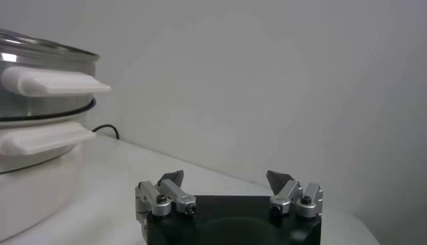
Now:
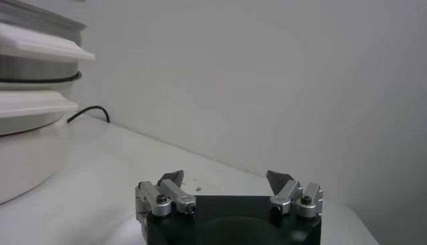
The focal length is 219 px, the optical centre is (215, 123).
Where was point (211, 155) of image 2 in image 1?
[218, 168]
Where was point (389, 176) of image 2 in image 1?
[395, 185]
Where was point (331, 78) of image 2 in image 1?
[332, 91]
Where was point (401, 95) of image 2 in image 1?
[402, 105]
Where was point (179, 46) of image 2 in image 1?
[184, 64]
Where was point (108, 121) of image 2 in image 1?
[117, 138]
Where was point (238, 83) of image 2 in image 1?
[242, 98]
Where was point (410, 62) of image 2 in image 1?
[409, 73]
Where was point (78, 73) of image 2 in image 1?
[93, 100]
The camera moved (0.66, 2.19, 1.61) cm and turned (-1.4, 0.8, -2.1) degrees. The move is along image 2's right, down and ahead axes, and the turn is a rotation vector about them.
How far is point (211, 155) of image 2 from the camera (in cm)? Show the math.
In image 1: (218, 168)
Lens distortion: small
Without the rotation = (218, 168) rotated by (1.4, -0.8, 2.1) degrees = (213, 162)
Disparity in y = 162 − 155 = 7 px, too small to triangulate
Depth ≈ 54.5 cm
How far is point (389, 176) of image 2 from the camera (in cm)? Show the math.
In image 1: (395, 185)
Lens distortion: small
Without the rotation = (395, 185) rotated by (1.4, -0.8, 2.1) degrees = (386, 185)
Disparity in y = 185 − 176 = 9 px, too small to triangulate
Depth ≈ 45.9 cm
